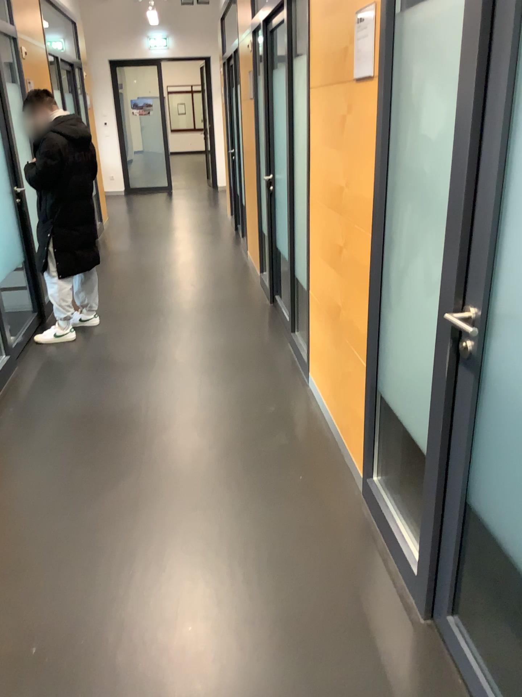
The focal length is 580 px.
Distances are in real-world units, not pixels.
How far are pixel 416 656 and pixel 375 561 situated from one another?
398mm

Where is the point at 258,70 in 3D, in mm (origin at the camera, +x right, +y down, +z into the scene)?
(-12, -2064, 4422)

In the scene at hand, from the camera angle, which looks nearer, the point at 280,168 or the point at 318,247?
the point at 318,247

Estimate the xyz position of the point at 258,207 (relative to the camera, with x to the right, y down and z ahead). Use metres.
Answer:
(-0.01, -1.11, 4.82)

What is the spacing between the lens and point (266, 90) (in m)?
4.25

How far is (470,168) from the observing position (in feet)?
4.30

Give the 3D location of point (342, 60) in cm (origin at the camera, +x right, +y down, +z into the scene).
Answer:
(31, -105, 215)

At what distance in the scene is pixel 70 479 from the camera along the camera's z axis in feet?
8.34

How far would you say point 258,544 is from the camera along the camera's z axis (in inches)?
83.9

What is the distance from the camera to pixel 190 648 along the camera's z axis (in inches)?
67.8

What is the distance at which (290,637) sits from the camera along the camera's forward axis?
175cm

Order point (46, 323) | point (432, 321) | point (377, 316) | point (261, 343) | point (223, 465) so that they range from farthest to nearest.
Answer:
point (46, 323), point (261, 343), point (223, 465), point (377, 316), point (432, 321)

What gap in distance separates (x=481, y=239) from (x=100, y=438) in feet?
7.00

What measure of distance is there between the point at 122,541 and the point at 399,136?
172 cm

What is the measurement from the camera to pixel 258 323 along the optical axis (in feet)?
14.1

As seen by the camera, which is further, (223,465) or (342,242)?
(223,465)

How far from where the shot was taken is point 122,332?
425cm

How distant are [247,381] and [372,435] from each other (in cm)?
115

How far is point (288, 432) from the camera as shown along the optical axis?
9.33 ft

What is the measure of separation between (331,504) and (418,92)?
1.53 metres

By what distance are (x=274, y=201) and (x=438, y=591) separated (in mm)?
3149

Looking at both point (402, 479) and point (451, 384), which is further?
point (402, 479)

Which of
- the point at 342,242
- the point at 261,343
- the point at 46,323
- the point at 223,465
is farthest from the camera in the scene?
the point at 46,323
